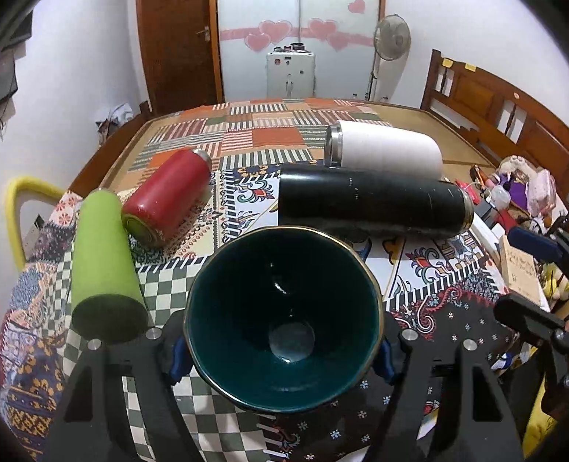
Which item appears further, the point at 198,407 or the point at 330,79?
the point at 330,79

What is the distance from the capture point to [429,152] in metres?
0.205

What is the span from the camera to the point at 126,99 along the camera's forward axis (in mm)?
1592

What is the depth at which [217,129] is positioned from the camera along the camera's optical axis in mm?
849

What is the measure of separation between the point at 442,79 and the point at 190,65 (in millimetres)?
2404

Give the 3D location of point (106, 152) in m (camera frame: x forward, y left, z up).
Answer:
(0.647, 0.703, 0.312)

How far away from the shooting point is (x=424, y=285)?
0.585ft

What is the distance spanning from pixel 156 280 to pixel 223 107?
1.149m

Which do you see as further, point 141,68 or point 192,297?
point 141,68

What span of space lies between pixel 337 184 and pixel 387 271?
0.091m

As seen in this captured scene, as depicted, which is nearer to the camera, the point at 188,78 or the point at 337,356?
the point at 337,356

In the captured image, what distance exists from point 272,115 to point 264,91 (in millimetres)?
1142

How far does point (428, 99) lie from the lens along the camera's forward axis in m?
1.205

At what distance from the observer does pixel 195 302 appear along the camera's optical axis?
0.081 m

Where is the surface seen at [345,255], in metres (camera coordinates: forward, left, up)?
(0.088, -0.024, -0.010)

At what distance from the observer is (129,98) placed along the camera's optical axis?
164.1 cm

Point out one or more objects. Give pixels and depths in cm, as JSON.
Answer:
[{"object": "dark teal cup", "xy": [283, 317], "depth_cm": 12.4}]

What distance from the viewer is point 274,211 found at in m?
0.245
